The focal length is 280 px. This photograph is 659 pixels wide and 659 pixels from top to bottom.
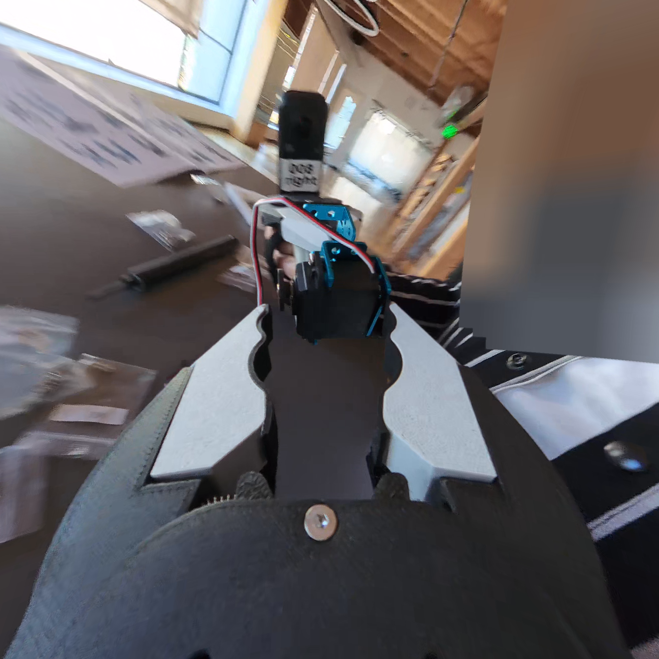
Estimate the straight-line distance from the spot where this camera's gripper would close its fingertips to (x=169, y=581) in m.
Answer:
0.124

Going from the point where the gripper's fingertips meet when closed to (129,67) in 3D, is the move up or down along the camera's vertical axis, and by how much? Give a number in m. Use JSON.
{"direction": "up", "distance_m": 3.281}

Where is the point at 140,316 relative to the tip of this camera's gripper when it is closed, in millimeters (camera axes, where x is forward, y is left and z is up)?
(62, 146, -5)

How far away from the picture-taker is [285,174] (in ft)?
0.883

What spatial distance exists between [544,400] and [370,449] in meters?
0.132

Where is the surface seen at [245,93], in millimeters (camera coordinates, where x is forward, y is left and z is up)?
(4831, 1460, 4117)

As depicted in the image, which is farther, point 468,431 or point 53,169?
point 53,169

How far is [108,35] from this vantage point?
10.218 feet

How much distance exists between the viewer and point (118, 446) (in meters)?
0.067

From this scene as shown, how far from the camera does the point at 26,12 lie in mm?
2498

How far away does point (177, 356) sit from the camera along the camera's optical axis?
207mm

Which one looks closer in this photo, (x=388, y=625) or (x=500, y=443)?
(x=388, y=625)

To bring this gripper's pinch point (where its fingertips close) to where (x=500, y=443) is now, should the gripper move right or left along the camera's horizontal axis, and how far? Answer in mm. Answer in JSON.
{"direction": "right", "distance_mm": 42}

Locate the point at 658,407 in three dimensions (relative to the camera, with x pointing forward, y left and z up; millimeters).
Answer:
(140, -167, -40)

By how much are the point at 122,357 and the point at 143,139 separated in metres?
0.426

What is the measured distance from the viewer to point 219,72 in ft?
15.382

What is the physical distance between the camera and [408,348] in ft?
0.324

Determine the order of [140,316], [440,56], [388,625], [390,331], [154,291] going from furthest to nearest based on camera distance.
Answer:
1. [440,56]
2. [154,291]
3. [140,316]
4. [390,331]
5. [388,625]

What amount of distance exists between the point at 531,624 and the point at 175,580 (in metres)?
0.053

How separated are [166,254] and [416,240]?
4.870m

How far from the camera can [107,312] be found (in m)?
0.204

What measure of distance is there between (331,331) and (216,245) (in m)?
0.235

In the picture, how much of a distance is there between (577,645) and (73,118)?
23.68 inches

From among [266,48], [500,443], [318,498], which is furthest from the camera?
[266,48]

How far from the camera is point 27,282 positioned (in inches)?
7.43

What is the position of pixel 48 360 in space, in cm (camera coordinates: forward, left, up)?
(15.6, 15.9, -1.7)

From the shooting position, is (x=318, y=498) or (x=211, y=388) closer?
(x=211, y=388)
